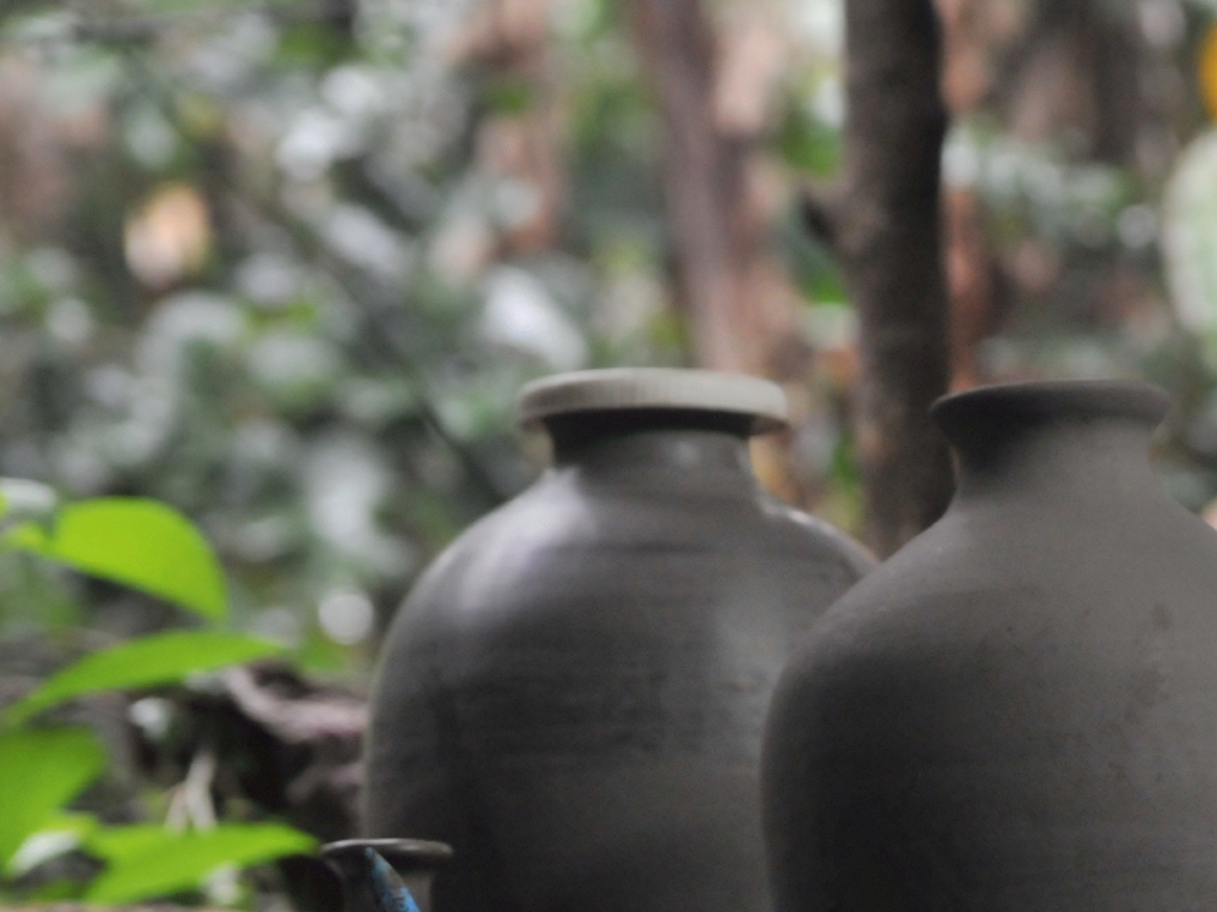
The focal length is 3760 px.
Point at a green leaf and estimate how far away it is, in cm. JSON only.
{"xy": [141, 667], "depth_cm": 163.9}
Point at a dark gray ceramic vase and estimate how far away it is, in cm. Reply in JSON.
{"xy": [1078, 897], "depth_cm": 118.8}
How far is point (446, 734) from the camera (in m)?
1.380
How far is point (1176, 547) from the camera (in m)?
1.251
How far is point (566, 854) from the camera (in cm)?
135.4
